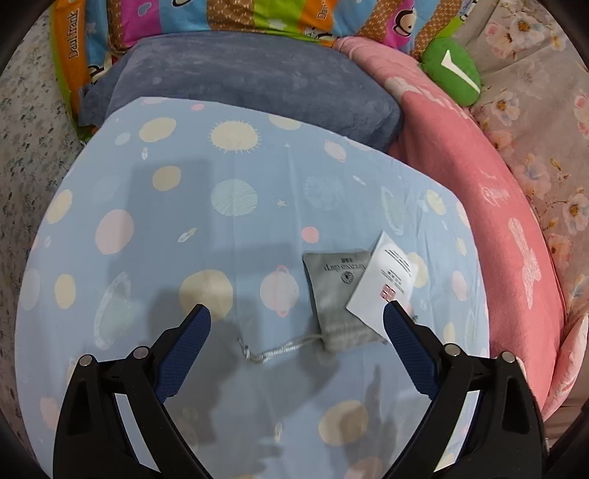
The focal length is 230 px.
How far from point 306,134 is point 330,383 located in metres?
0.304

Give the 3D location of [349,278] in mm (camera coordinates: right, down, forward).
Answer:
(52, 37, 211)

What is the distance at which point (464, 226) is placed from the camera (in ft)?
1.149

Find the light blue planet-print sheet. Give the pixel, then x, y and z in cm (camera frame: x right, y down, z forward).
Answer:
(184, 221), at (-10.5, -1.7, 19.6)

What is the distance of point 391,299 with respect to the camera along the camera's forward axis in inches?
8.50

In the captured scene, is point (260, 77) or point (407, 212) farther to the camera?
point (260, 77)

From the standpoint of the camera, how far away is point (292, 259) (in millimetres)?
212

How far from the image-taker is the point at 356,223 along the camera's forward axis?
254 mm

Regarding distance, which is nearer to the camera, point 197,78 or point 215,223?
point 215,223

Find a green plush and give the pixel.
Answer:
(451, 72)

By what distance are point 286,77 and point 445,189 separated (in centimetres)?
40.2

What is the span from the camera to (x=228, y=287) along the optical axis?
184 mm

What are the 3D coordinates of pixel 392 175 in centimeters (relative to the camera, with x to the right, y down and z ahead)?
(15.1, -9.9, 32.0)

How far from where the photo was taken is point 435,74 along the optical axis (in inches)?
27.05

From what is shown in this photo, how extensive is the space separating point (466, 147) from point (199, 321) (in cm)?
67.4

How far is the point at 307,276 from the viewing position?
210 mm

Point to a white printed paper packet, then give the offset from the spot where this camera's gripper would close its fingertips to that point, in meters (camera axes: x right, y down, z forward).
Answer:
(383, 280), offset (0.092, 0.008, 0.091)

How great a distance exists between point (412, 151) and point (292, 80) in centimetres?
36.4

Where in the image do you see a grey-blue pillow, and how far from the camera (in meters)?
(239, 77), 0.328 meters

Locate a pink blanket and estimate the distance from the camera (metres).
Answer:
(479, 184), 0.374 metres

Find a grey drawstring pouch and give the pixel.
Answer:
(331, 295)

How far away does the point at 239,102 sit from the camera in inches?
13.23

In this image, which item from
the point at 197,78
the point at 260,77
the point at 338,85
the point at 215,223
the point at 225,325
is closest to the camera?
the point at 225,325
